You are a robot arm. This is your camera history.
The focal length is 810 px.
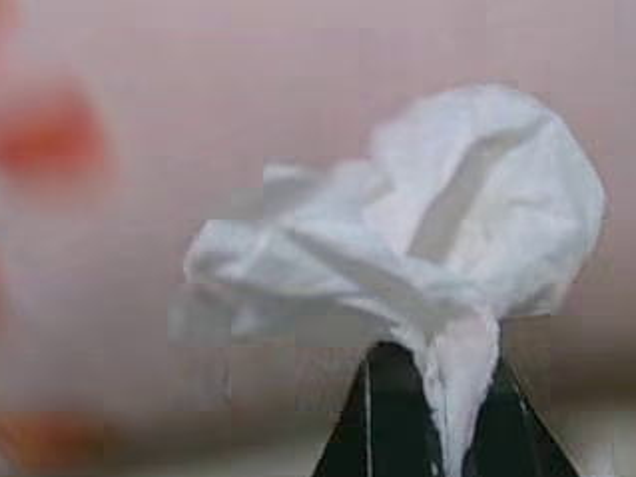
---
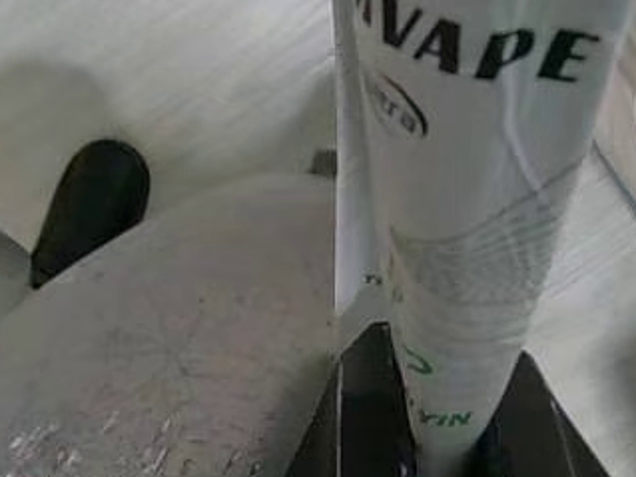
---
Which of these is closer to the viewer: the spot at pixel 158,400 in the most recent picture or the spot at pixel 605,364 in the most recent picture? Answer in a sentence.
The spot at pixel 158,400 in the most recent picture is closest.
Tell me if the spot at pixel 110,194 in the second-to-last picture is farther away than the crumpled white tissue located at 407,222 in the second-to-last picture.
yes
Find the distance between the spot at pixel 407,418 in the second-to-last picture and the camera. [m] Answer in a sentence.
Its depth is about 0.079 m.
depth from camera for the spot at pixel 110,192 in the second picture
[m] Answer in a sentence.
I'd say 0.636 m.
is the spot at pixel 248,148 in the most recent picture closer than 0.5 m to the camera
no
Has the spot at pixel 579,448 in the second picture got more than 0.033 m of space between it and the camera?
yes
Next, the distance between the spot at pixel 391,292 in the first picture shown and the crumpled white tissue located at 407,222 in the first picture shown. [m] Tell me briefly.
Roughly 0.009 m in a straight line.
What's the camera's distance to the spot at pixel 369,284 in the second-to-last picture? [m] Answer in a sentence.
I'd estimate 0.095 m.
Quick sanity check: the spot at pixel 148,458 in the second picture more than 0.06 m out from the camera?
yes
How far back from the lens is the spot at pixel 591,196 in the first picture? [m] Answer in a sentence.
It's about 0.102 m away.
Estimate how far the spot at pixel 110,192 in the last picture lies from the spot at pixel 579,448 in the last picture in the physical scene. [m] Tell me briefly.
Around 0.591 m, point to point.
